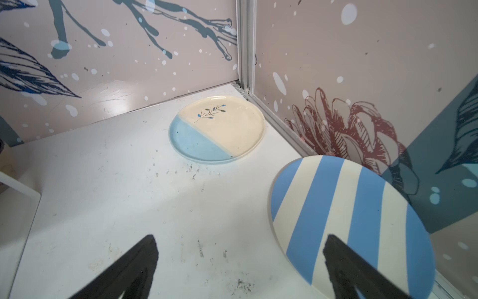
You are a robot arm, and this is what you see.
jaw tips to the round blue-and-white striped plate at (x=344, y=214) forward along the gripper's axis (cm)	12
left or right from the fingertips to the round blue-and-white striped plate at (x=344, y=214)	right
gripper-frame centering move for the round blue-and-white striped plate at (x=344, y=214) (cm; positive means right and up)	[15, -11]
